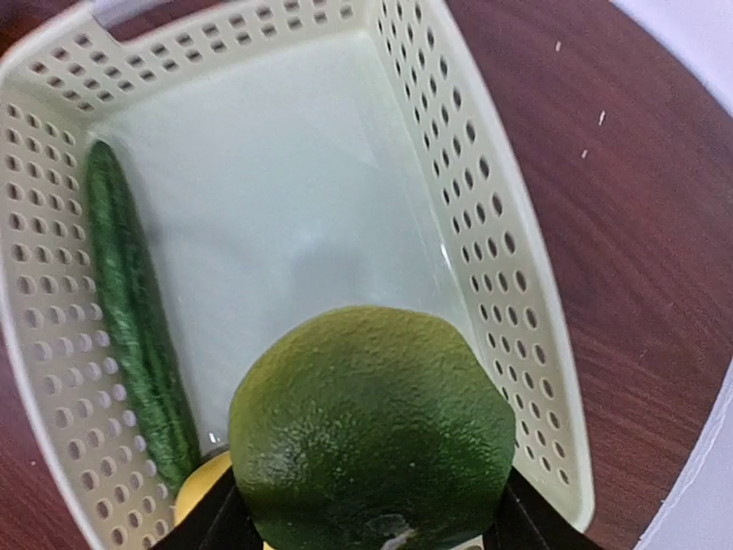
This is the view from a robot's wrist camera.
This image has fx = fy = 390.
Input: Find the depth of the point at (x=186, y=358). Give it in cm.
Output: I'd estimate 19.1 centimeters.
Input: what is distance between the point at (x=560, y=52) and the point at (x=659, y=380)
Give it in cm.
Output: Somewhere around 24.1 centimeters.
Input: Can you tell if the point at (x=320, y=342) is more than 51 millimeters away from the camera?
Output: Yep.
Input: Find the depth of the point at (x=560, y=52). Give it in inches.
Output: Close to 8.6 inches.
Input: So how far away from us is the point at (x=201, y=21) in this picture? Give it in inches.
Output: It's about 6.1 inches away.
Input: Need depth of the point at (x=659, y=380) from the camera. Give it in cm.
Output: 21.6 centimeters or so.
